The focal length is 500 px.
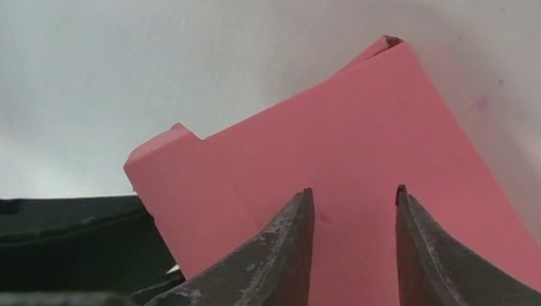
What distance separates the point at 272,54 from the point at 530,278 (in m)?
0.148

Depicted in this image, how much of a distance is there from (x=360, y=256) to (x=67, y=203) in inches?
3.63

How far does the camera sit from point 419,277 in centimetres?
8.9

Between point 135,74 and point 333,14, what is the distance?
0.125m

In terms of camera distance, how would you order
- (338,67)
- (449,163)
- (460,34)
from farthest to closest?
(338,67) > (460,34) > (449,163)

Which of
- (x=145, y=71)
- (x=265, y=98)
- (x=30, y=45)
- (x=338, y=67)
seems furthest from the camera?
(x=30, y=45)

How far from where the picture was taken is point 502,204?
0.163 metres

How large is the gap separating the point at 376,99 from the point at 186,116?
131 millimetres

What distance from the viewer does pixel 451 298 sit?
0.071 m

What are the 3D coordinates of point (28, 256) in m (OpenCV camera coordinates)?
(-0.065, 0.029, 0.150)

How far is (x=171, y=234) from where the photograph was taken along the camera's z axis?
151mm

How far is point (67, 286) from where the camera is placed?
164mm

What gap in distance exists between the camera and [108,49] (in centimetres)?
29.8

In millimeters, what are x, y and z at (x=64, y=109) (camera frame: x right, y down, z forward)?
(-123, -27, 328)

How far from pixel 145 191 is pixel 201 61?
0.407ft

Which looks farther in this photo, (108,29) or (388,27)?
(108,29)

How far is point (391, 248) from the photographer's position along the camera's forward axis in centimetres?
15.9

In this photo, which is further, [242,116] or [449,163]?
[242,116]

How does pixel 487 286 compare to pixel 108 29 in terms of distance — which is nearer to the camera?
pixel 487 286

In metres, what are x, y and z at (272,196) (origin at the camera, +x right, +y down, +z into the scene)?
(0.001, 0.014, 0.158)

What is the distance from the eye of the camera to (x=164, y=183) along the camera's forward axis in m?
0.153

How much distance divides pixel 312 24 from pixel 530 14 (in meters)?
0.093

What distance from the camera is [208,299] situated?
7.4 cm
